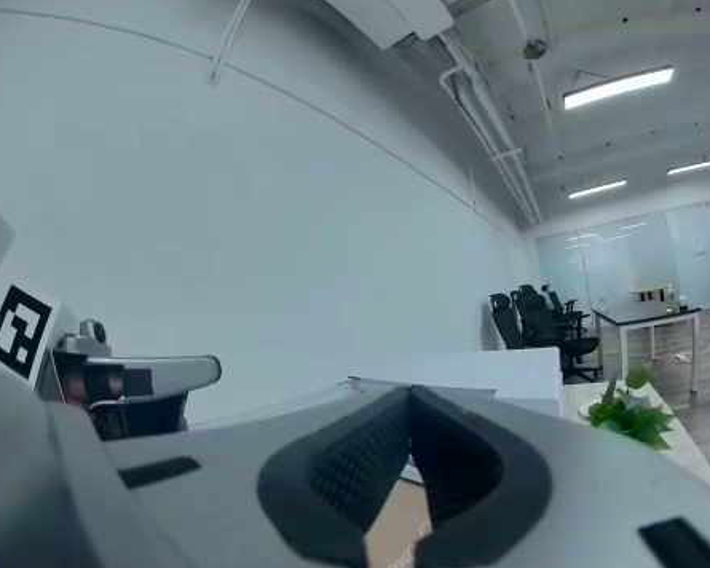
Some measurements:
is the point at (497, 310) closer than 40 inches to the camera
no
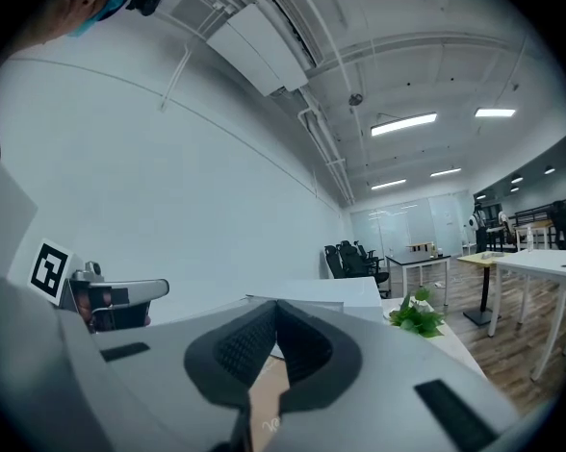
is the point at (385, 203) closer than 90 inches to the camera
no
